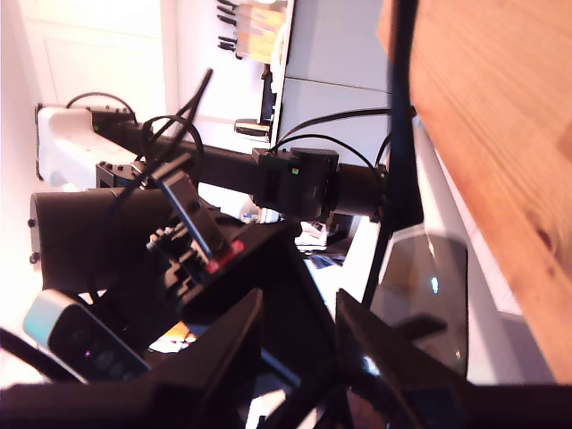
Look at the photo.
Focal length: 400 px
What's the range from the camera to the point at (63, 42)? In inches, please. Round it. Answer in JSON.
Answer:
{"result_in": 88}
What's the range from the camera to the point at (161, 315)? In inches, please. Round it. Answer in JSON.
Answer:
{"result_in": 9}
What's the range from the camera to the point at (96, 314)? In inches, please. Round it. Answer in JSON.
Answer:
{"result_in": 8}
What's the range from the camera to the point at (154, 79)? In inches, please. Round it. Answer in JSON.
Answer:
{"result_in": 93}
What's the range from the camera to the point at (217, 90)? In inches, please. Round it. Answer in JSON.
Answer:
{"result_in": 103}
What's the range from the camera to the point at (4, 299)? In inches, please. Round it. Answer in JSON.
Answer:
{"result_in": 96}
